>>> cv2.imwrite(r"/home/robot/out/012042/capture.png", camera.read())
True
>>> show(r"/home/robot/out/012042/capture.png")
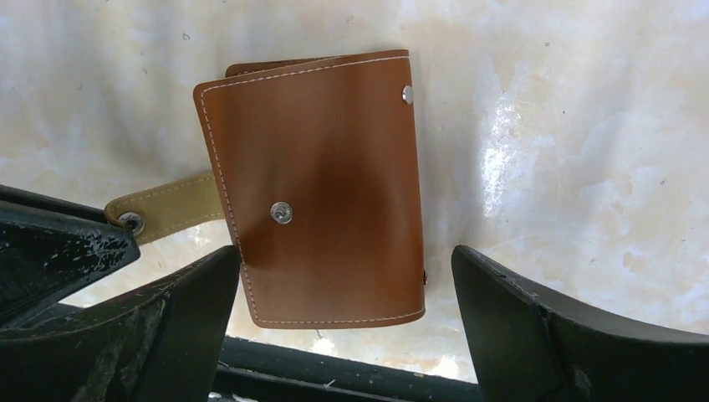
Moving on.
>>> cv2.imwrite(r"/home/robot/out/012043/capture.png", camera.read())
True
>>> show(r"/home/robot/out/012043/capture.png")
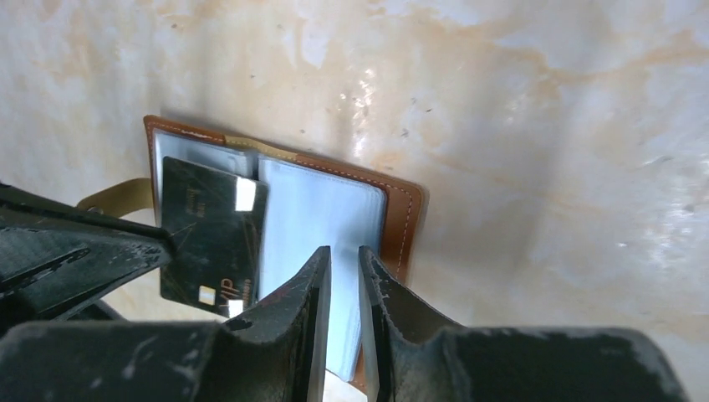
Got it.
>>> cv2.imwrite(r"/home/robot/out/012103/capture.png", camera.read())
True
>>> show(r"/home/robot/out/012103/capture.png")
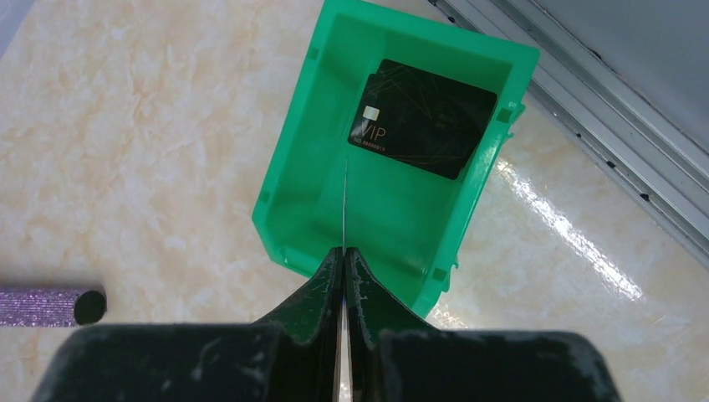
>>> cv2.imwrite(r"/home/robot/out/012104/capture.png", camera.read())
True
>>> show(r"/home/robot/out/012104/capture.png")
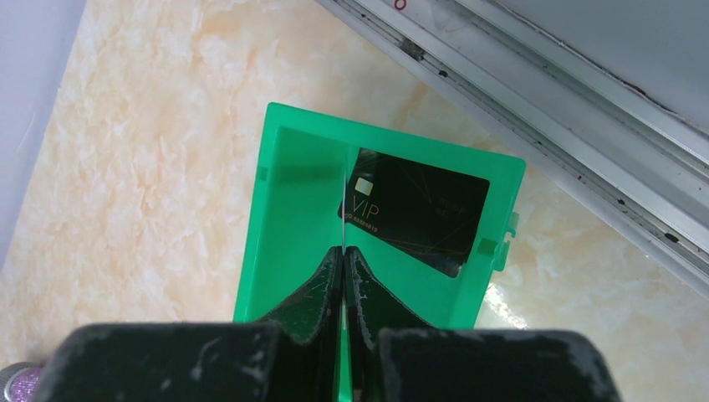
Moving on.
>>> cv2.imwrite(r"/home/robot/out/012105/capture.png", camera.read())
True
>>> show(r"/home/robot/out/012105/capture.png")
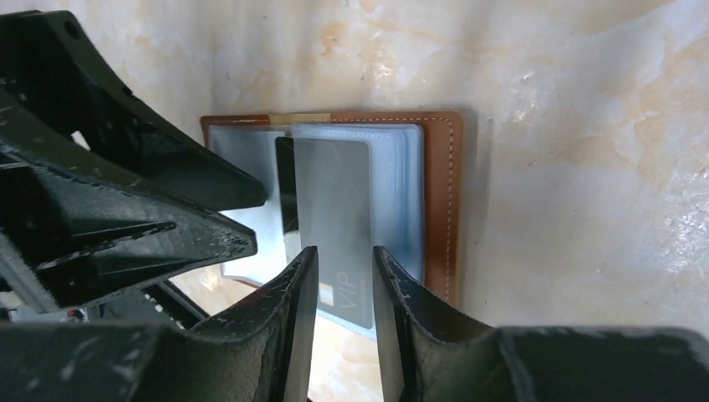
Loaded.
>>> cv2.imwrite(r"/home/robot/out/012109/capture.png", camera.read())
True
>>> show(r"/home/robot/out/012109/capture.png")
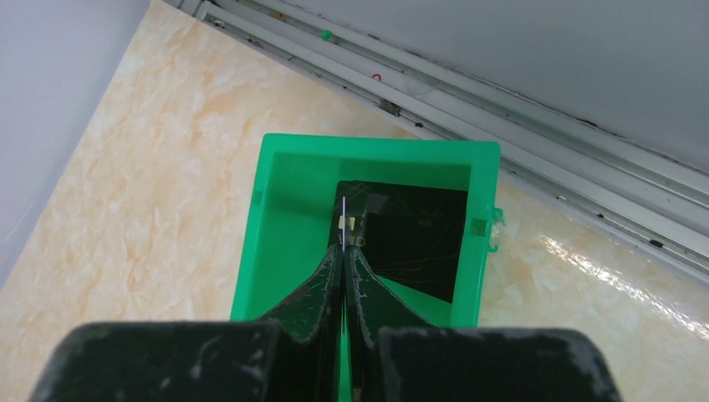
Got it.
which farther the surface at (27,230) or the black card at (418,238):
the surface at (27,230)
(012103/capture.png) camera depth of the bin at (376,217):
11.1 inches
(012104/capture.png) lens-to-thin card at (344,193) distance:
9.3 inches
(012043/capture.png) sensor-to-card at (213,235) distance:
7.1 inches
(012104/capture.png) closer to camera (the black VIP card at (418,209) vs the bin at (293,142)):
the bin
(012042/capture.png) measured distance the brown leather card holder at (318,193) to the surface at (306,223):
0.5 inches
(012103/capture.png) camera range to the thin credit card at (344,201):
11.2 inches
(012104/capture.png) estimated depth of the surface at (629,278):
7.3 inches
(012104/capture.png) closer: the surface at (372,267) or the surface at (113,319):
the surface at (372,267)
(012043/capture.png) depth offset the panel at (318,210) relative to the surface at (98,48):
-2.5 inches
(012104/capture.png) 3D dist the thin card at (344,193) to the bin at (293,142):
2.4 inches
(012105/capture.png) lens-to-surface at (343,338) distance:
7.8 inches
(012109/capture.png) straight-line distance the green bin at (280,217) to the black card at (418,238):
3.2 inches
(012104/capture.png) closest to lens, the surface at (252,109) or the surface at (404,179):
the surface at (404,179)
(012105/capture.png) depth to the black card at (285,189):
7.1 inches
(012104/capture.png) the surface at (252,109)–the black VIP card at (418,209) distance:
6.0 inches
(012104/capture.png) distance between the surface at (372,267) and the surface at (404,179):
2.6 inches
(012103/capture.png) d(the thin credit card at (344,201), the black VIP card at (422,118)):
3.4 inches
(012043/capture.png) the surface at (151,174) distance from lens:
7.7 inches
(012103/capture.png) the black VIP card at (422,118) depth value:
10.1 inches
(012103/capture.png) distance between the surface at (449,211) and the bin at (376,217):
2.2 inches
